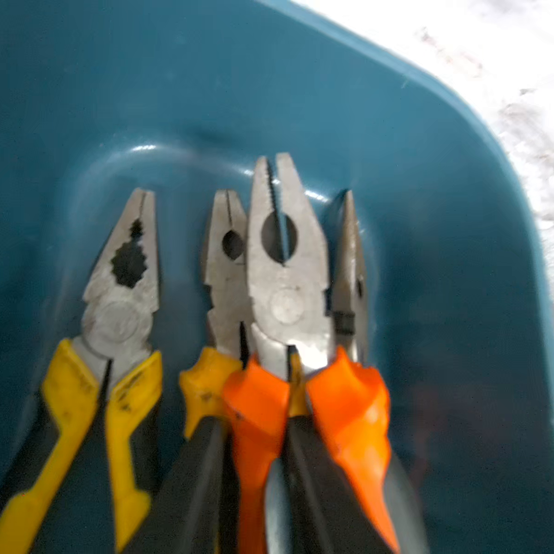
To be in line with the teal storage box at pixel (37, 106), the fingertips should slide 0.06 m to the left.
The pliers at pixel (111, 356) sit 0.05 m from the gripper's fingertips.
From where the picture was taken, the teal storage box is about 0.08 m away.
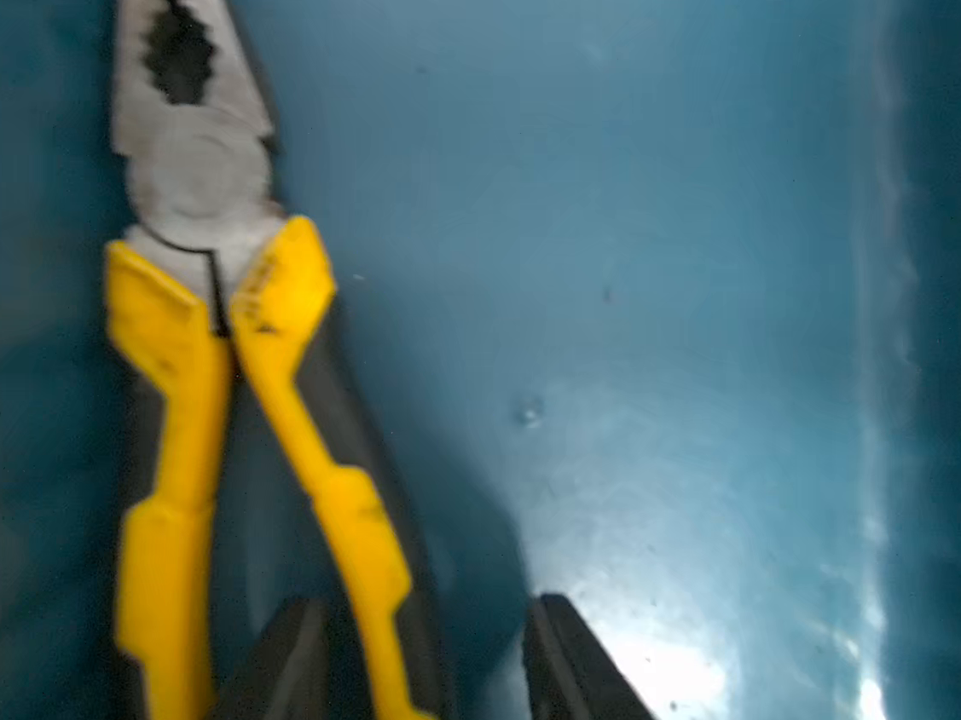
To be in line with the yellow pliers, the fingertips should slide 0.03 m to the left.
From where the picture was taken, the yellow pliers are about 0.09 m away.
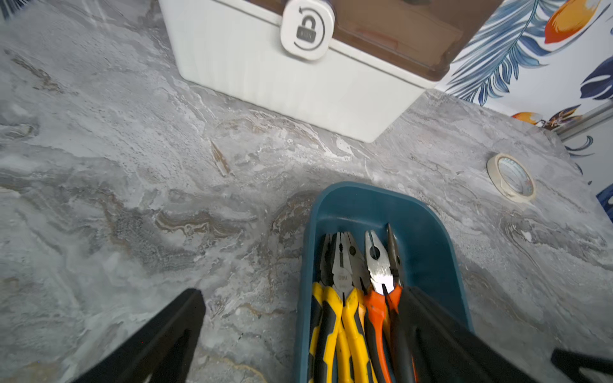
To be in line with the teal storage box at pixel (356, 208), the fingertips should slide 0.07 m to the right.
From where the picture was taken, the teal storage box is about 0.26 m away.
